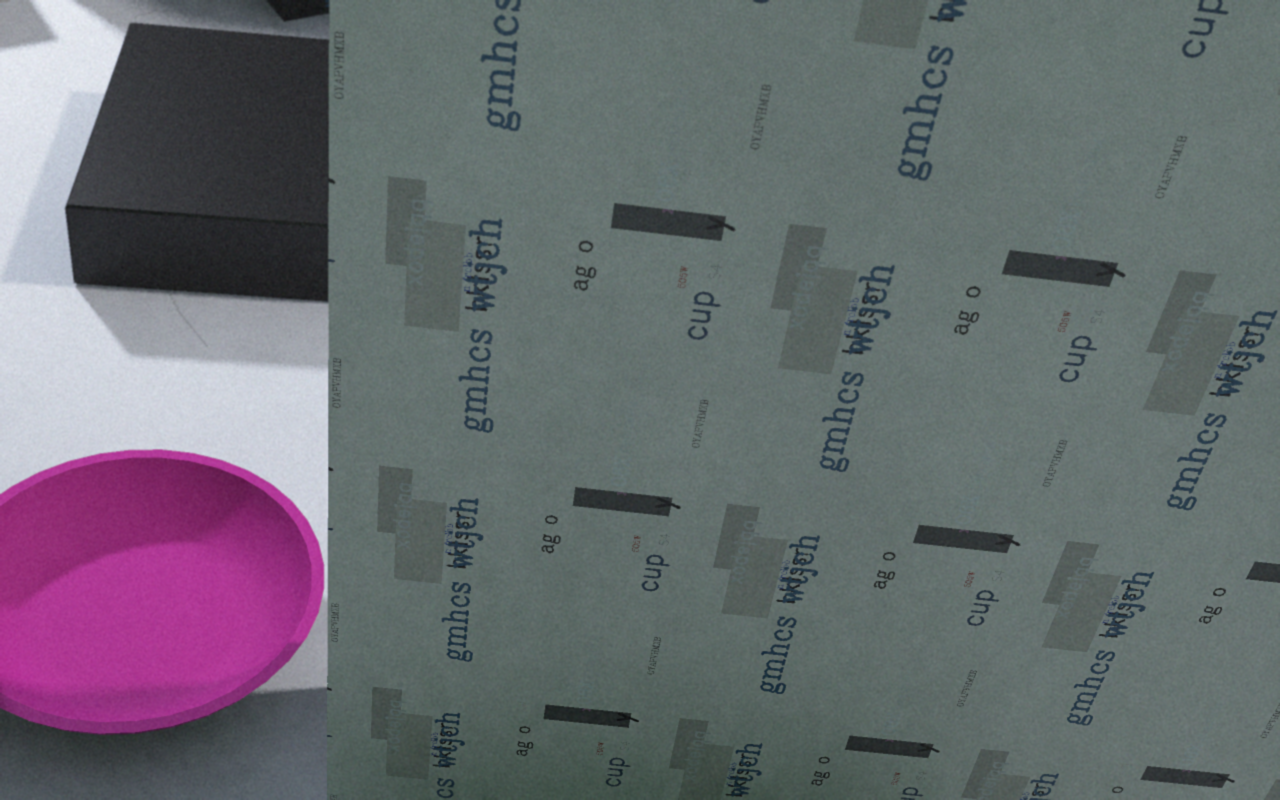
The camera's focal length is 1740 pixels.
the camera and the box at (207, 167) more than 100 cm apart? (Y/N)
N
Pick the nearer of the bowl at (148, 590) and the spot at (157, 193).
the bowl at (148, 590)
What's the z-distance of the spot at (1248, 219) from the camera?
roughly 25.0 cm
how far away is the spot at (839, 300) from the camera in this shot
roughly 26.2 cm
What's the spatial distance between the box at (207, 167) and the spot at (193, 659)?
roughly 16.4 cm
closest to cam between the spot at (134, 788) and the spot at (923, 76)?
the spot at (923, 76)
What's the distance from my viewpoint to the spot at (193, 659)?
roughly 40.5 cm
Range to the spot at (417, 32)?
roughly 23.4 cm
